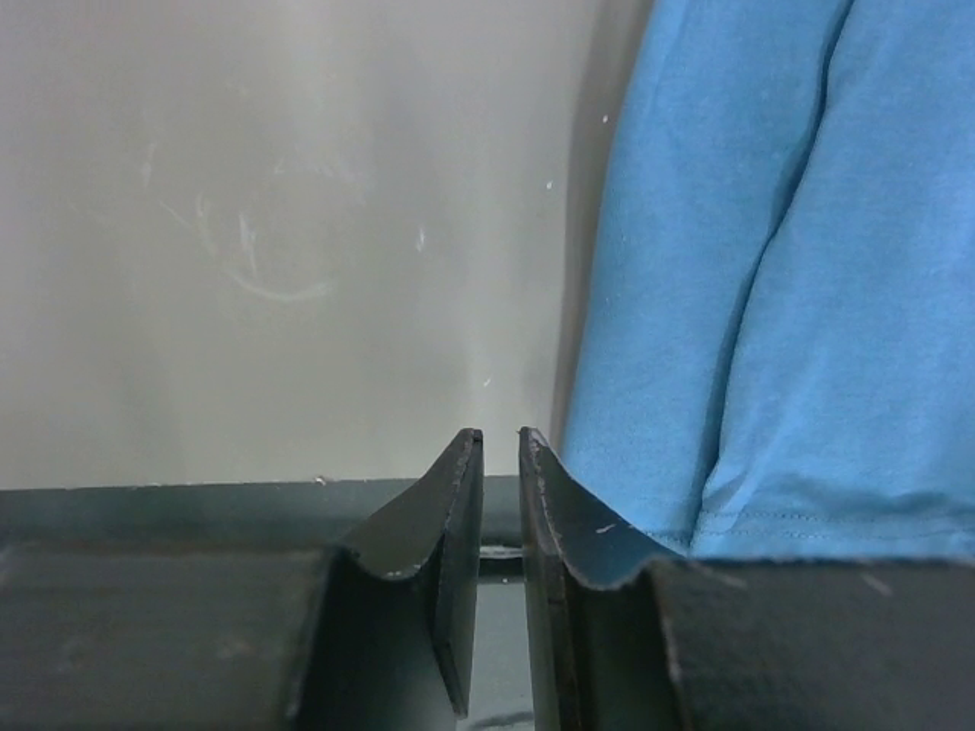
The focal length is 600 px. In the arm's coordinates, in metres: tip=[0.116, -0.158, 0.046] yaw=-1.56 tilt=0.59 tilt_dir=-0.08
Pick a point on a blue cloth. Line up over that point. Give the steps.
Blue cloth: pixel (773, 396)
Spot straight below the gripper: (493, 393)
Offset right in the picture ~ 0.086 m
Offset up in the picture ~ -0.001 m
Picture right, in the arm's axes = (cos(yaw), sin(yaw)) = (cos(-1.56), sin(-1.56)) = (0.011, -1.000)
Picture up, in the arm's axes = (-sin(yaw), cos(yaw)) = (1.000, 0.011)
Move = offset right * picture right + offset up * picture up = 0.086 * (0.011, -1.000) + (-0.001) * (1.000, 0.011) = (0.000, -0.086) m
Goal = tip + move = (0.116, -0.158) + (0.000, -0.086) = (0.116, -0.244) m
Distance to move = sqrt(0.000**2 + (-0.086)**2) = 0.086 m
Lined up to begin with (within 0.02 m)? 0.086 >= 0.02, so no
